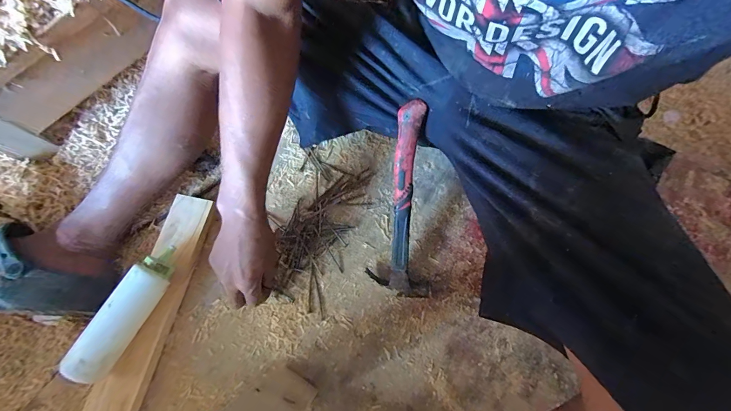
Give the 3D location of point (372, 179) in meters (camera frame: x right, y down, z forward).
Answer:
(0.012, -0.045, 0.567)

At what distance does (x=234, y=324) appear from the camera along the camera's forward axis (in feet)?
1.63

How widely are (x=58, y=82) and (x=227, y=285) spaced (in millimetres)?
385

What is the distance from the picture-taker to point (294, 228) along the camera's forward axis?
53.5 cm

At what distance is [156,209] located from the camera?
0.54 metres

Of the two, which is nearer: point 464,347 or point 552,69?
point 552,69

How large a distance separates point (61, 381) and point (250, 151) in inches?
17.17

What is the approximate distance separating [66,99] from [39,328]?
350mm

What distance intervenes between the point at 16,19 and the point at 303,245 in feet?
1.48

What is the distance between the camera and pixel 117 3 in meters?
0.47

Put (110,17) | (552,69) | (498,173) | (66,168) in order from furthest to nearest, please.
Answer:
(66,168)
(110,17)
(498,173)
(552,69)

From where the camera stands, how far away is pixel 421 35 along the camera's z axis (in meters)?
0.45

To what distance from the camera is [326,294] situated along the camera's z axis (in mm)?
510

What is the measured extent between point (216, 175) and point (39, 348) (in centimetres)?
35.3

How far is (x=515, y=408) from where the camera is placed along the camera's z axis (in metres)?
0.46

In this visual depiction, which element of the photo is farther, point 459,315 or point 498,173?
point 459,315

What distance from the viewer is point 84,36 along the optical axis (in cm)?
45.8

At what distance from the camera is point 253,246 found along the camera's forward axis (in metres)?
0.43

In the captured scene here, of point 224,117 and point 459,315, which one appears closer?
point 224,117

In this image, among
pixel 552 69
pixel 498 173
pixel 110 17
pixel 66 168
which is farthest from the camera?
pixel 66 168

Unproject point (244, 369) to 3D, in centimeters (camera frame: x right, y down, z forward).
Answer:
(-17.6, 23.8, 47.8)

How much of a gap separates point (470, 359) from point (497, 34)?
1.418ft

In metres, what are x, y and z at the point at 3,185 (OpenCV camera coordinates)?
(-0.556, -0.030, 0.505)
